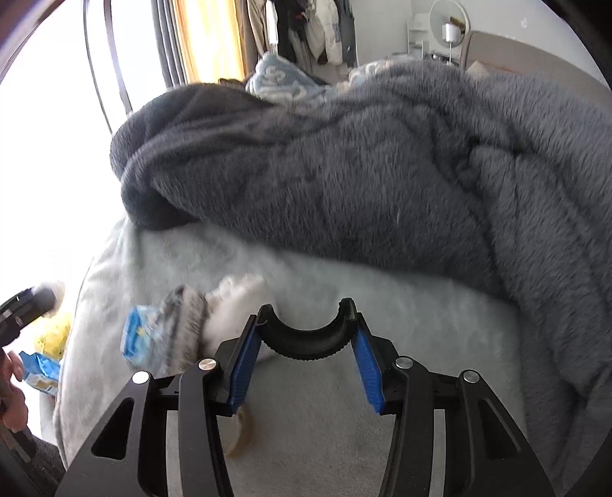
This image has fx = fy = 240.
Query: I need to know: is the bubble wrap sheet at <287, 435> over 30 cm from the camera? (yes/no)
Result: Bubble wrap sheet not visible
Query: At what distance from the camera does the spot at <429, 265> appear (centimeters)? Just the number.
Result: 17.9
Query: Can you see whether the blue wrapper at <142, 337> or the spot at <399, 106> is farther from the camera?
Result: spot at <399, 106>
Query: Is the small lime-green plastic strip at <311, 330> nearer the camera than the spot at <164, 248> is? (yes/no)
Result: No small lime-green plastic strip in this image
